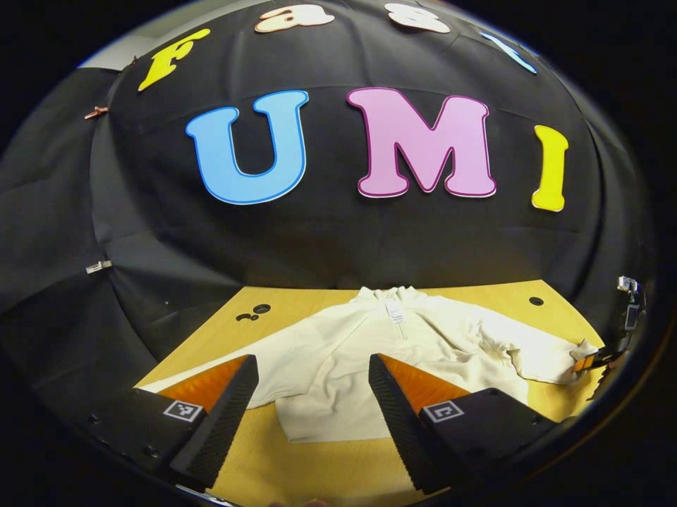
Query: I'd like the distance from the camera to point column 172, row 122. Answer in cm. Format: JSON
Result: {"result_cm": 41.3}
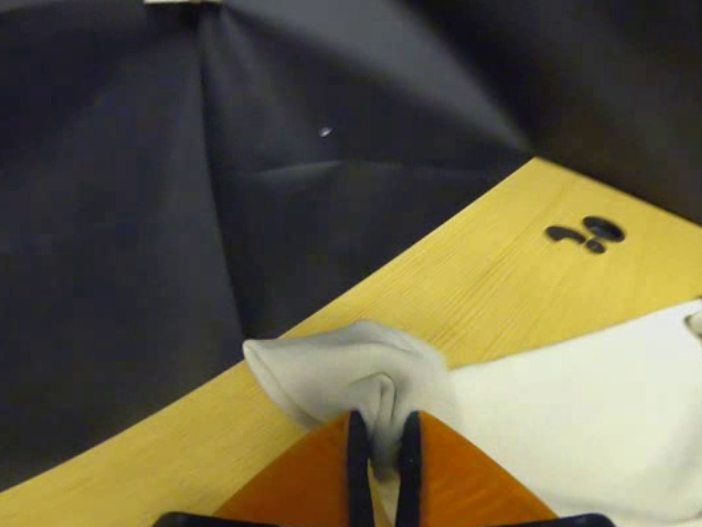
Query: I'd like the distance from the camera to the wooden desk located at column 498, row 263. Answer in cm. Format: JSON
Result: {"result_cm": 36.4}
